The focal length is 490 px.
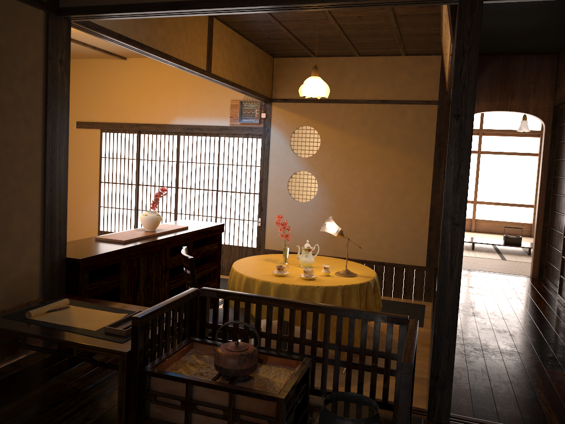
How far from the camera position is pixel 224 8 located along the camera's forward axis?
258cm

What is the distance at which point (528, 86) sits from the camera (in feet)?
18.5

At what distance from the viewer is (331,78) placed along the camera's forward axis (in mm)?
6343

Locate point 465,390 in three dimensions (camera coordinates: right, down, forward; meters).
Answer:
(1.01, 1.07, 2.71)

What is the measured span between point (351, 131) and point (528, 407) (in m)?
4.25

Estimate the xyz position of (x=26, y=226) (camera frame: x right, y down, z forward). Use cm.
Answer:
(-147, 17, 281)

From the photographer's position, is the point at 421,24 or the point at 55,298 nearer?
the point at 55,298

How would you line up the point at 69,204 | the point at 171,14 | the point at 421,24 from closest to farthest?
1. the point at 171,14
2. the point at 421,24
3. the point at 69,204

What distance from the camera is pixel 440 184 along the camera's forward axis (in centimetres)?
600

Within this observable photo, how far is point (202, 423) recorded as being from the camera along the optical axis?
2.03m

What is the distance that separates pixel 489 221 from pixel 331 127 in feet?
16.6

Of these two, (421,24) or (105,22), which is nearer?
(105,22)

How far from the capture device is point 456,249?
90.2 inches

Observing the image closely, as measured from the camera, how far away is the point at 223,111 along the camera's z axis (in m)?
6.83

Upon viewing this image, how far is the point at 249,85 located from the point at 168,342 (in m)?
3.99

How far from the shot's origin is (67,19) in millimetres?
2958

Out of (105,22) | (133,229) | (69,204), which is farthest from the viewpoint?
(69,204)

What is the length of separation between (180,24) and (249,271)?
2.22 meters

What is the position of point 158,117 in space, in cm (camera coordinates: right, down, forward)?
(-182, -117, 715)

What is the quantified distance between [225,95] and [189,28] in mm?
2418

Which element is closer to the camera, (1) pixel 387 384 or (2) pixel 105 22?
(1) pixel 387 384

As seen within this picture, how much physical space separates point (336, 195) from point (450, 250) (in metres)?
4.11

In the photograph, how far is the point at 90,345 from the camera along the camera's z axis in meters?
2.22
